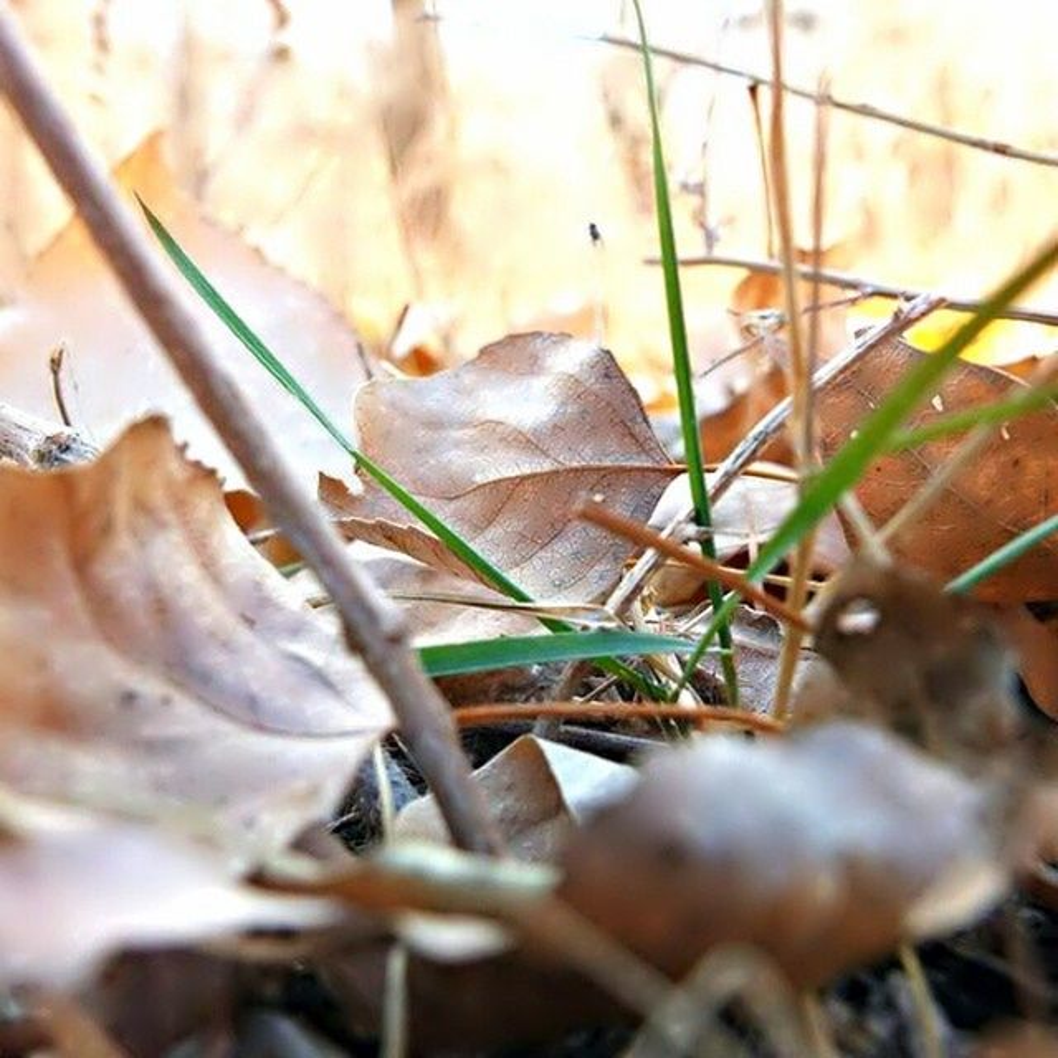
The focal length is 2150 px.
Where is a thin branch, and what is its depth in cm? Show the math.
Pixel: (693, 562)
Edge pixels: (584, 506), (810, 625)
Size in the image = √((810 − 584)² + (625 − 506)²) = 255 px
Physical size ≈ 3.2 cm
Distance = focal length × physical size / size in the image = 2150 × 3.2 / 255 = 27.0 cm
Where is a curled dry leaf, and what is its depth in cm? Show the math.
Pixel: (787, 852)
Edge pixels: (566, 868), (992, 838)
Size in the image = √((992 − 566)² + (868 − 838)²) = 427 px
Physical size ≈ 4.3 cm
Distance = focal length × physical size / size in the image = 2150 × 4.3 / 427 = 21.7 cm
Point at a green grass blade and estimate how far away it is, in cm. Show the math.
Pixel: (351, 450)
Edge pixels: (138, 197), (658, 698)
Size in the image = √((658 − 138)² + (698 − 197)²) = 722 px
Physical size ≈ 11.0 cm
Distance = focal length × physical size / size in the image = 2150 × 11.0 / 722 = 32.8 cm
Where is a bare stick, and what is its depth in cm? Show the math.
Pixel: (762, 440)
Edge pixels: (607, 602), (934, 295)
Size in the image = √((934 − 607)² + (602 − 295)²) = 449 px
Physical size ≈ 7.3 cm
Distance = focal length × physical size / size in the image = 2150 × 7.3 / 449 = 35.0 cm
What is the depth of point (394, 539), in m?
0.35
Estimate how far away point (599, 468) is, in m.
0.36
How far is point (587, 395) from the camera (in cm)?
36.8
